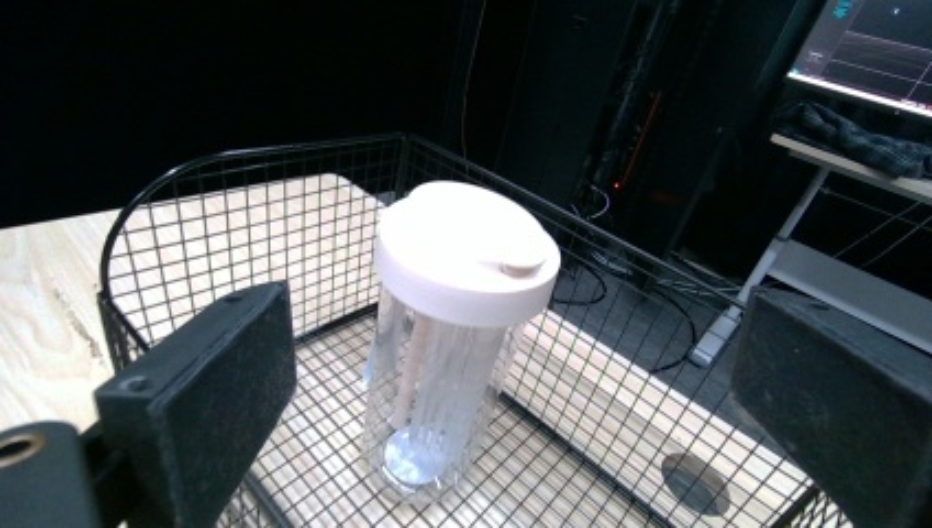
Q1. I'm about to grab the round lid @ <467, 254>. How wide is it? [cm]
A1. 7.9 cm

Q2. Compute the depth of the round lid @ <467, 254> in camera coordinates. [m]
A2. 0.192 m

